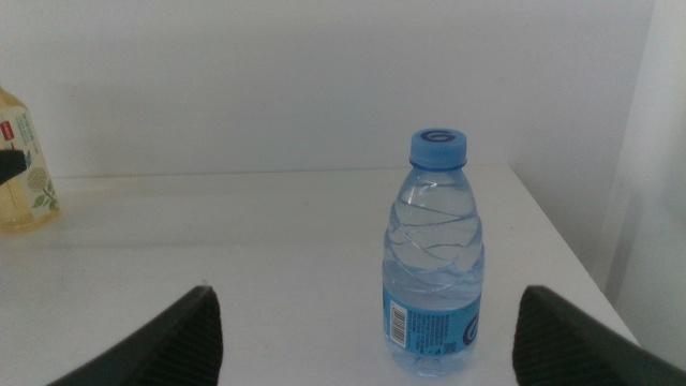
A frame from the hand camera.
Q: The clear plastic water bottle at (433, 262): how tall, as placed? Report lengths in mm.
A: Its top is 166mm up.
